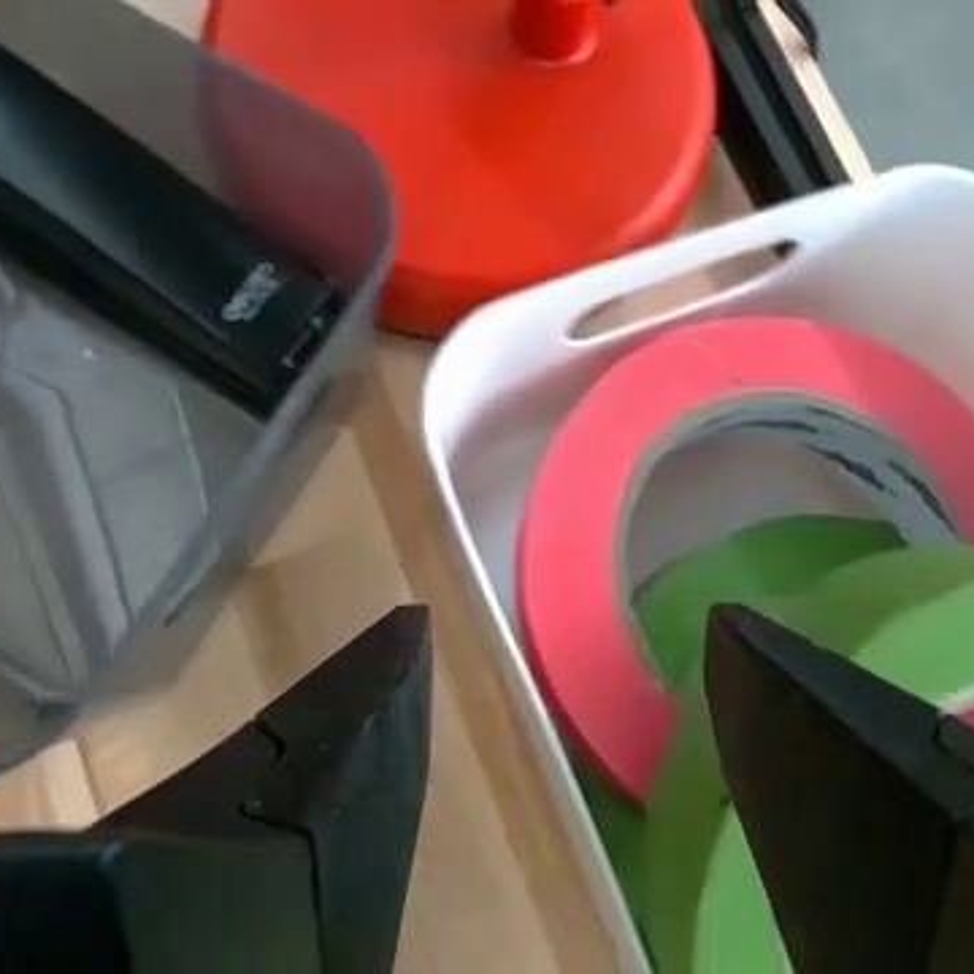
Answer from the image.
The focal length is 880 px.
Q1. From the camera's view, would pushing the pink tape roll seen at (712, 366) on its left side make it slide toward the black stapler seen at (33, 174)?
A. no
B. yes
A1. A

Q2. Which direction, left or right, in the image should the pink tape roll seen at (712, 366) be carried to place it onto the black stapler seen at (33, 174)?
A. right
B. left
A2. B

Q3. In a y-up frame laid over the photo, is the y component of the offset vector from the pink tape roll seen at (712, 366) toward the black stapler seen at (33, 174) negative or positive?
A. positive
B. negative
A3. A

